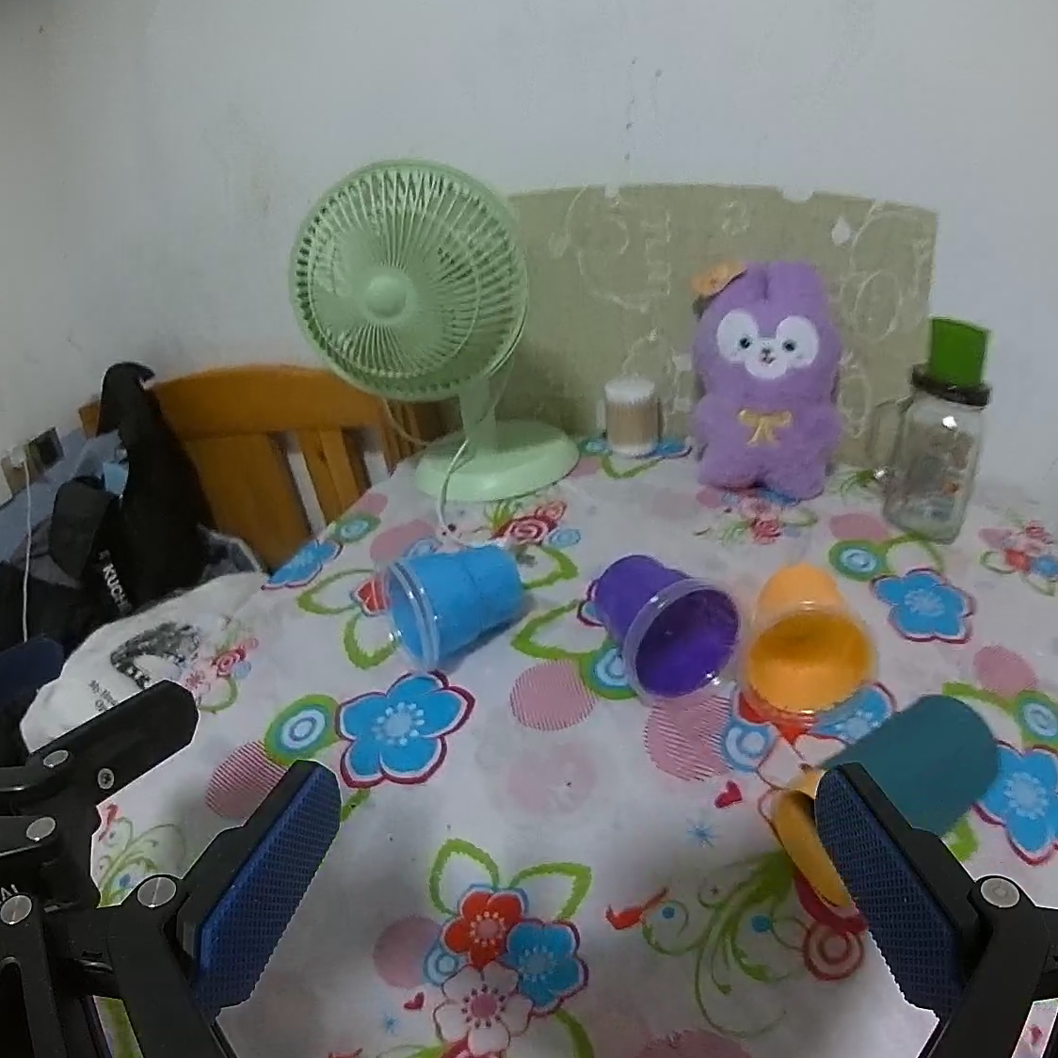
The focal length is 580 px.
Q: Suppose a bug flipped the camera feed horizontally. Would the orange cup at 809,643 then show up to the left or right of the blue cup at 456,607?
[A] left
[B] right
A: A
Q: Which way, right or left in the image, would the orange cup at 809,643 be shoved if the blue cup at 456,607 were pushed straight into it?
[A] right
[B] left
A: A
